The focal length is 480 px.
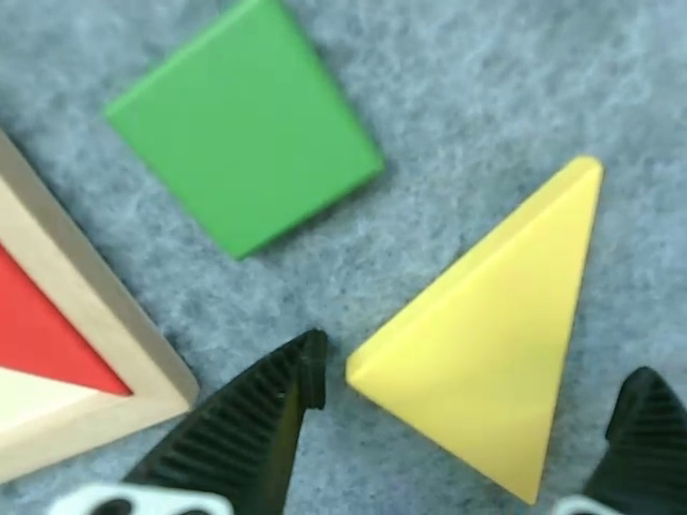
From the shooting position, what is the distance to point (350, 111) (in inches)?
3.25

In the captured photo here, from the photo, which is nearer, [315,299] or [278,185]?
[278,185]

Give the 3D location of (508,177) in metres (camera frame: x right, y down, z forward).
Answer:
(0.031, -0.016, 0.098)

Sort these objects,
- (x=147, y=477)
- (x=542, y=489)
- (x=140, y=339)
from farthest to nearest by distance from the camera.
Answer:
(x=542, y=489) > (x=140, y=339) > (x=147, y=477)

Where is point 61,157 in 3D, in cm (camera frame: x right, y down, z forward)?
(-5.6, -1.9, 9.3)

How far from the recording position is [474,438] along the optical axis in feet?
0.382

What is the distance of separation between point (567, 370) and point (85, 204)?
116 millimetres

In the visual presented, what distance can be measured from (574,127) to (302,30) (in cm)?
5.5

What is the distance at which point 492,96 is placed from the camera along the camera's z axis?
0.091 meters

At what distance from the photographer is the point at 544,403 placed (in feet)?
0.370

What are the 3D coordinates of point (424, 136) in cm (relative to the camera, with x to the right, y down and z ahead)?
(1.3, -2.3, 9.4)

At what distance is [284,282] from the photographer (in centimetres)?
10.8

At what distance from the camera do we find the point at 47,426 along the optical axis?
119mm

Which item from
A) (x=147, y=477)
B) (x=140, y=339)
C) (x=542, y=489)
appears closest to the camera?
(x=147, y=477)

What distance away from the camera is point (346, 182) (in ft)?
0.285

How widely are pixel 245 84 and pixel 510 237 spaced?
5.6 cm

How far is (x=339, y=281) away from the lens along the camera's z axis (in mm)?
108

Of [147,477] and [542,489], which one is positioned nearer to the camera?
[147,477]

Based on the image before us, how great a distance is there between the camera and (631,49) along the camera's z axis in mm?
88

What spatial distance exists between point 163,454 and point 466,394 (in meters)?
0.064

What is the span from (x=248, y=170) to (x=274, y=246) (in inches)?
0.88

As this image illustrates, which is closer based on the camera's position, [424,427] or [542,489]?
[424,427]

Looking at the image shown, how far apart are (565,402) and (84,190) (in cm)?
12.3
